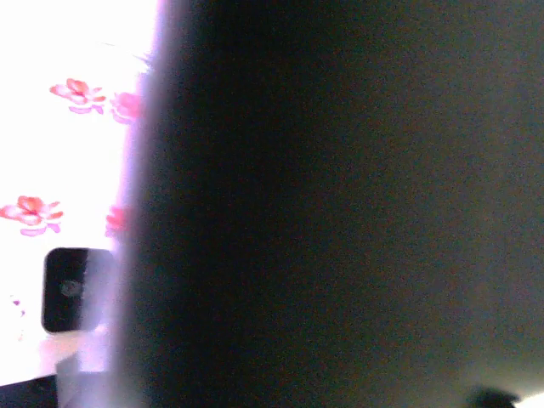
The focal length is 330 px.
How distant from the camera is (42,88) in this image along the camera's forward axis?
69.7 centimetres

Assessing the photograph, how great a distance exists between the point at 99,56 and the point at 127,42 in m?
0.073

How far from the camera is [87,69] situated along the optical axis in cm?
74.4

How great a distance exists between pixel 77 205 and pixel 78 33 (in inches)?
15.32

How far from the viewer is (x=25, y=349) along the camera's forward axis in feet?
1.988

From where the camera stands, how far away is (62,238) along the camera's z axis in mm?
664

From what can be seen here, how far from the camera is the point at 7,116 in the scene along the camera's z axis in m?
0.661

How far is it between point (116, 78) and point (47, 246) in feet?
1.334

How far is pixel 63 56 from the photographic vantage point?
727 mm

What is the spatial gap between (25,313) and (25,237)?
0.469 ft

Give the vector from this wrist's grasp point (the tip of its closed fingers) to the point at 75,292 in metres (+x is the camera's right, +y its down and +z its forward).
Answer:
(-0.099, 0.007, 0.067)

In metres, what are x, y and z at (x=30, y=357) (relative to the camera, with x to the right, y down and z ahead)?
(-0.453, 0.283, 0.607)

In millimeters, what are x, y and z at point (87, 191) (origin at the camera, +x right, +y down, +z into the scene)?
(-400, -27, 701)

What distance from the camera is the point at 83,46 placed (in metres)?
0.749

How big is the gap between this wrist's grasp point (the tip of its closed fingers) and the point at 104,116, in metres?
0.794

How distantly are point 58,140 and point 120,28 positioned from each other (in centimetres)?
28.0

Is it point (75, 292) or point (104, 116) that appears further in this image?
point (104, 116)

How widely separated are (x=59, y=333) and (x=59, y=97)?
2.391 ft

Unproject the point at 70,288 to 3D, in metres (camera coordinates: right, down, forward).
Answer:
(-0.099, 0.041, 0.160)

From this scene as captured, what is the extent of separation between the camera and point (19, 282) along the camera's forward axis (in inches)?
24.42

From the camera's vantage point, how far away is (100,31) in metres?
0.725
